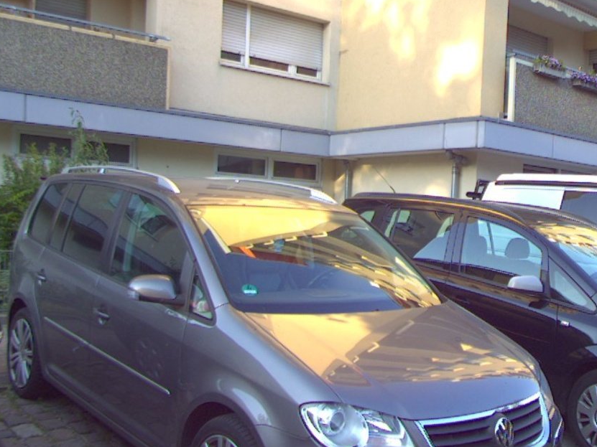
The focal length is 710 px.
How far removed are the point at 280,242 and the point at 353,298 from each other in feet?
2.52

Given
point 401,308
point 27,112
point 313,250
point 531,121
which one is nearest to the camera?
point 401,308

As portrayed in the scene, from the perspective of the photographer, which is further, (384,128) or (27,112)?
(384,128)

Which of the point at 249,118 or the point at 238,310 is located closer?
the point at 238,310

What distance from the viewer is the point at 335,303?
3.46 meters

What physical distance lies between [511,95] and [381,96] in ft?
9.46

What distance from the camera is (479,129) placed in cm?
1101

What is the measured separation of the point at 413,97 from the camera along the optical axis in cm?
1323

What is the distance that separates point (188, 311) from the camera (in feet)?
11.7

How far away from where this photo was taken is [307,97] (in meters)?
14.6

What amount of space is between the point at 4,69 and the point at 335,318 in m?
9.65

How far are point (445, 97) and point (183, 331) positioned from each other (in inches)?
392

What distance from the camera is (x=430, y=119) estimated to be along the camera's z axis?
1184cm

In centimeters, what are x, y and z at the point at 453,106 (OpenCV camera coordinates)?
(274, -197, 1234)

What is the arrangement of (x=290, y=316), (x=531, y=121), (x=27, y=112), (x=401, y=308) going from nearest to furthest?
(x=290, y=316) → (x=401, y=308) → (x=27, y=112) → (x=531, y=121)

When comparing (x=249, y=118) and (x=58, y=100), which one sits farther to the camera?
(x=249, y=118)

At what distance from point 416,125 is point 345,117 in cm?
291

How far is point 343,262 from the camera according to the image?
4.07 metres

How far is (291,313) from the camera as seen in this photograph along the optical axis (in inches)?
128

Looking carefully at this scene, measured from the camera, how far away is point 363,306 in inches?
141

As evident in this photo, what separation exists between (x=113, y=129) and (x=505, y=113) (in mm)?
6540

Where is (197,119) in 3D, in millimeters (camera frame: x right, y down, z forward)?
(-1711, -1723, 12686)

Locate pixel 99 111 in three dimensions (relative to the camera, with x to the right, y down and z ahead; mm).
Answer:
(-3119, -1703, 11815)
